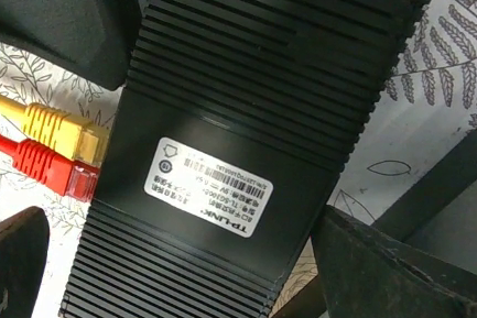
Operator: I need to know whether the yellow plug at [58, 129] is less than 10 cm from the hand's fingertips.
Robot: yes
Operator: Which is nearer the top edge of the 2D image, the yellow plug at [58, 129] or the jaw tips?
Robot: the yellow plug at [58, 129]
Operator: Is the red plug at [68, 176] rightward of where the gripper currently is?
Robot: no
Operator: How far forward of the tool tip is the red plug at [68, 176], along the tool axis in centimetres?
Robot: ~1.8 cm
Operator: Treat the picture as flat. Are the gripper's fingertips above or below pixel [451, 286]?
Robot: above
